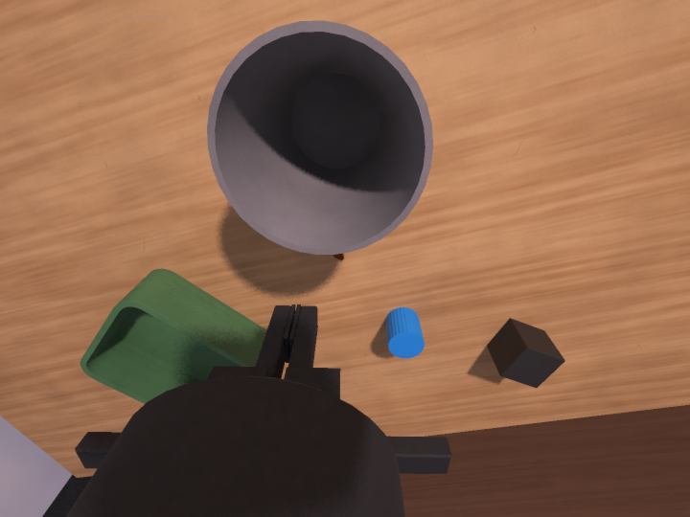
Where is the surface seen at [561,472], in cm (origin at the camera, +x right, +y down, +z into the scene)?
(38.5, 38.2, 59.2)

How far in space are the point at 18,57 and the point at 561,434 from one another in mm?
890

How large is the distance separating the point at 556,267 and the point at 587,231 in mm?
34

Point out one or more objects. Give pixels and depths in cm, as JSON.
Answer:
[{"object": "cup", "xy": [320, 137], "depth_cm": 21.2}, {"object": "tray", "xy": [162, 349], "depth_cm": 31.6}, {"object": "cube", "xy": [524, 353], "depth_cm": 25.4}, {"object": "cap", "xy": [404, 333], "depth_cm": 25.5}]

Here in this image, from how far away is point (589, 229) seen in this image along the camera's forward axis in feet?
0.782

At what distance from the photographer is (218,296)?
285mm

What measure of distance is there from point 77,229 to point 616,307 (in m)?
0.435

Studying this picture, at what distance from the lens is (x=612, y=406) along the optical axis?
1.083 ft

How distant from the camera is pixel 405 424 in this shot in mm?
360

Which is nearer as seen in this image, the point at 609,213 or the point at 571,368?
the point at 609,213

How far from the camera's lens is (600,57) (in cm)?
18.7

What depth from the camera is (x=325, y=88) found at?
0.649 feet

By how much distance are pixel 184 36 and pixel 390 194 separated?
15.4cm

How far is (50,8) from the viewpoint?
7.39 inches

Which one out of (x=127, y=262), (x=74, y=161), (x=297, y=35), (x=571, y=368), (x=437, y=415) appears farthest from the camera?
(x=437, y=415)

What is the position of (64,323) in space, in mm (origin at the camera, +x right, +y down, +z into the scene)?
(-261, 60, 309)

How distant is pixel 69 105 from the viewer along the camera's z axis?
8.40 inches

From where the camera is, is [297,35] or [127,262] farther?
[127,262]
